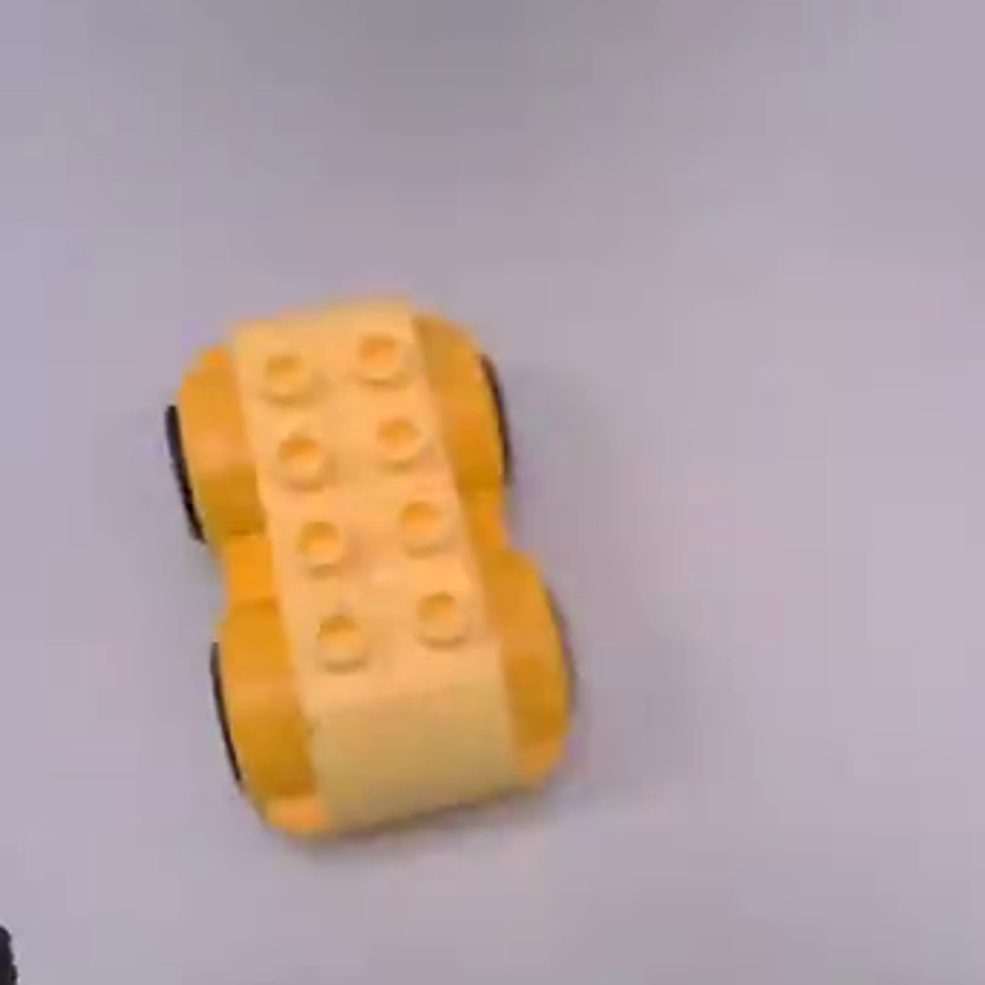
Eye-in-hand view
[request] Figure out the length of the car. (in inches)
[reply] 3.5 inches
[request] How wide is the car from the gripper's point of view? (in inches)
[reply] 1.9 inches
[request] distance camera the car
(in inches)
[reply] 7.2 inches
